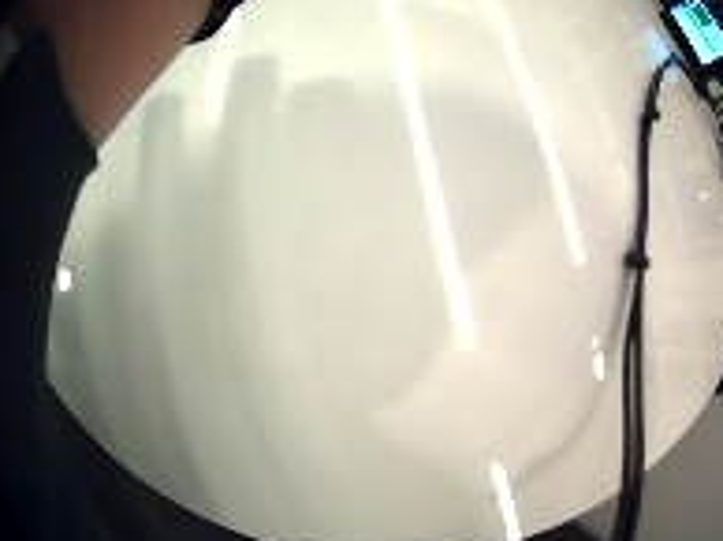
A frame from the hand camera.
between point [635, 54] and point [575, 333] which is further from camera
point [635, 54]
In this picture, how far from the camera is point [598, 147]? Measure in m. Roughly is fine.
0.12
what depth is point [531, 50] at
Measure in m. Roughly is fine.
0.12
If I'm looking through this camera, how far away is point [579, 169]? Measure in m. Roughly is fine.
0.12
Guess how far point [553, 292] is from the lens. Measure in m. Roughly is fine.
0.11
